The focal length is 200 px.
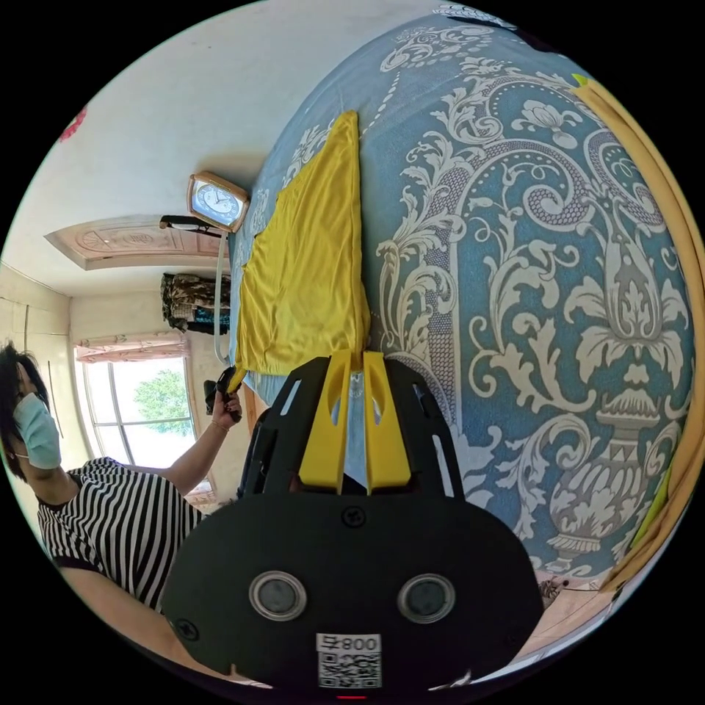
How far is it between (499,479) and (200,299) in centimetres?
299.9

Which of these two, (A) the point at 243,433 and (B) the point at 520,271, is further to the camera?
(A) the point at 243,433

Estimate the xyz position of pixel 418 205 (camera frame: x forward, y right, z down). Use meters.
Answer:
(0.157, 0.061, -0.145)

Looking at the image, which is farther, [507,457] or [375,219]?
[375,219]

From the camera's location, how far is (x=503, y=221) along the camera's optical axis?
0.336 ft

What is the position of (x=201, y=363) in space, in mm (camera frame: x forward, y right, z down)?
(3020, -2684, 89)

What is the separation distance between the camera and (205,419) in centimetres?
312.9

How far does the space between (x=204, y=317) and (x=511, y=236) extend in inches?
128.60

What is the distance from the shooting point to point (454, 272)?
141 millimetres

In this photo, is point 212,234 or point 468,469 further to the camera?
point 212,234

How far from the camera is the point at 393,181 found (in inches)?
6.92

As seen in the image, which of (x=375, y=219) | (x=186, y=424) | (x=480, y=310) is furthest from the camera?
(x=186, y=424)

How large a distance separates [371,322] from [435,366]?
0.09 metres

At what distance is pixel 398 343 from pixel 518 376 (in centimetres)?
10.8

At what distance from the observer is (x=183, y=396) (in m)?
2.94

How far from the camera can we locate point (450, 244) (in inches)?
5.50

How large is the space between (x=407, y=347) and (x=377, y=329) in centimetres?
4.5

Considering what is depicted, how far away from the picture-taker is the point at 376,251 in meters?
0.21

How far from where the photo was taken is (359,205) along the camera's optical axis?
215 mm

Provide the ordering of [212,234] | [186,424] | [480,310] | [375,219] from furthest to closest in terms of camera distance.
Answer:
[186,424], [212,234], [375,219], [480,310]

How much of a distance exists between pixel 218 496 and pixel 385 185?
5.17m

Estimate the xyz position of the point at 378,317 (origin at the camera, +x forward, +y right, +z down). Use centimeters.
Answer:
(21.0, 2.5, -4.3)

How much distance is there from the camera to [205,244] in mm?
1616
